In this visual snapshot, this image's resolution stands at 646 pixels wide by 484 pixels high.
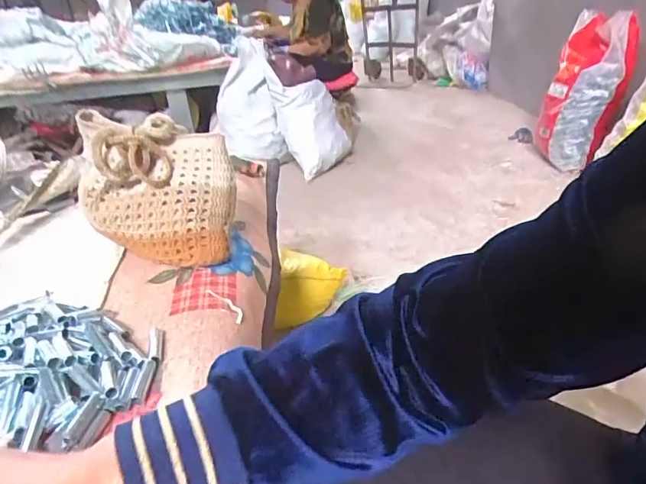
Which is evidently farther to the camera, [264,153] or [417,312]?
[264,153]

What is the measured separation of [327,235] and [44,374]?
128.8 cm

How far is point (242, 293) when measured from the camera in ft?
1.779

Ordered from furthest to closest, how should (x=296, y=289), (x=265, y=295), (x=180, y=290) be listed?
1. (x=296, y=289)
2. (x=265, y=295)
3. (x=180, y=290)

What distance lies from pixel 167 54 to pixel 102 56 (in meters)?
0.280

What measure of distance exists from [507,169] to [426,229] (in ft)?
2.311

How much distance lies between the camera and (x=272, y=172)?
0.947 m

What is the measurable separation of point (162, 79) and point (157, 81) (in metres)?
0.024

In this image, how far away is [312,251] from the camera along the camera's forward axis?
66.32 inches

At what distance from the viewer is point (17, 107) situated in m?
2.062

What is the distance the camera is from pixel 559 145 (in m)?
2.060

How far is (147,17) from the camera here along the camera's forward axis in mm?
2410

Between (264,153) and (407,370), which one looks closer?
(407,370)

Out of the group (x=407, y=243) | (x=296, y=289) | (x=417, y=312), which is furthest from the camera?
(x=407, y=243)

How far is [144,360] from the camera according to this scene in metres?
0.425

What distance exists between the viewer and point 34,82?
223.7 centimetres

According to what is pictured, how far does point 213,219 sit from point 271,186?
15.09 inches

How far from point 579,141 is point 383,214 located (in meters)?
0.980

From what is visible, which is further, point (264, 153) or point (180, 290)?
point (264, 153)

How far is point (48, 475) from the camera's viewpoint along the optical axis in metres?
0.270

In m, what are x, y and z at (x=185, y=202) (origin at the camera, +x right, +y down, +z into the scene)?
(-0.161, -0.046, 0.546)

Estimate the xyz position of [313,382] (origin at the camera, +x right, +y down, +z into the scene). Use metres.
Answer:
(-0.006, 0.088, 0.291)

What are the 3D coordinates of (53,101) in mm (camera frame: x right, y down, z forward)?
(-1272, -663, 2203)
